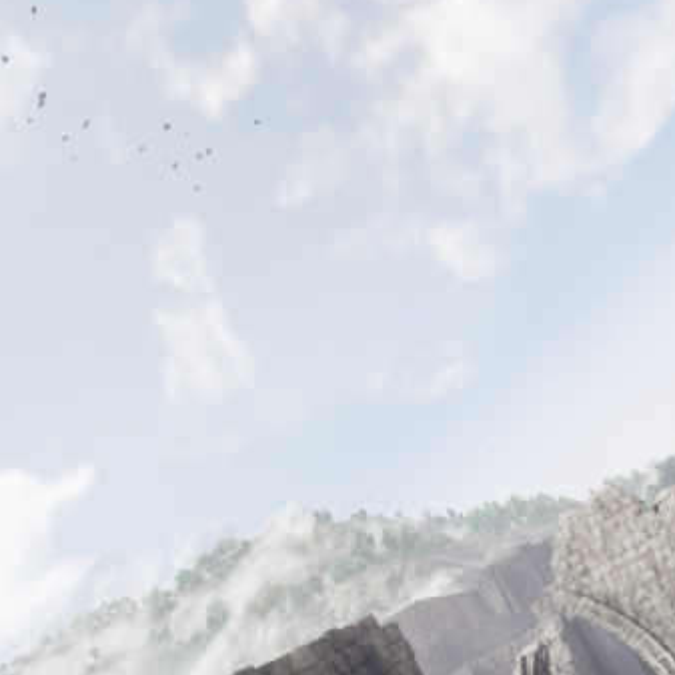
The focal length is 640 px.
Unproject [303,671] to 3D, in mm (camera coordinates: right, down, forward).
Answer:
(-520, 5495, 10036)

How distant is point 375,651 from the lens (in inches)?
451

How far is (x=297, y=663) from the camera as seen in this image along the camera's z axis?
395 inches

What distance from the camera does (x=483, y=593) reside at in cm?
6388

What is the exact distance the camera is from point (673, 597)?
12918mm

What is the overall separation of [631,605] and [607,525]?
5.69ft

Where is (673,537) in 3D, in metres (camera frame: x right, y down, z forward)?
(7.26, 4.43, 13.16)

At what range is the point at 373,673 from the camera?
1135cm

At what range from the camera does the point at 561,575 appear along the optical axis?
1415cm

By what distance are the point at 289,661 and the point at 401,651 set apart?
311 centimetres

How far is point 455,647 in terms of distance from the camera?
55.1 metres

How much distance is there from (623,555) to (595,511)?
108 cm

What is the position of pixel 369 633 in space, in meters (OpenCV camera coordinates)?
(0.63, 5.67, 11.65)

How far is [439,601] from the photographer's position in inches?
2234

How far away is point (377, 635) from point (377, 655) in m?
0.42

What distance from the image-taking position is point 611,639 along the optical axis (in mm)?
44507
